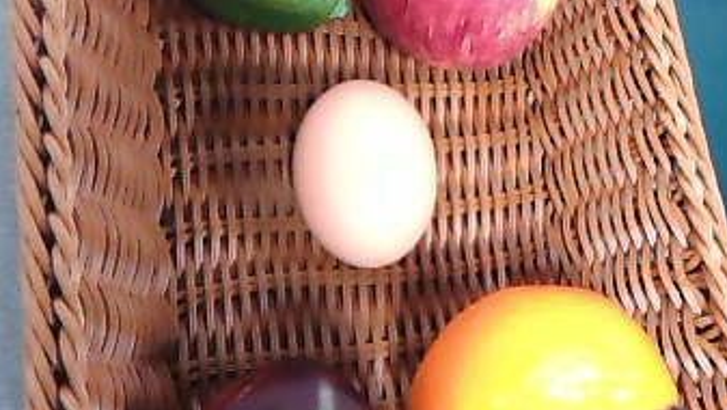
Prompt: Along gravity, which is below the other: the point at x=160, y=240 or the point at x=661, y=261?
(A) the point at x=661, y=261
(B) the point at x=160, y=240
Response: B

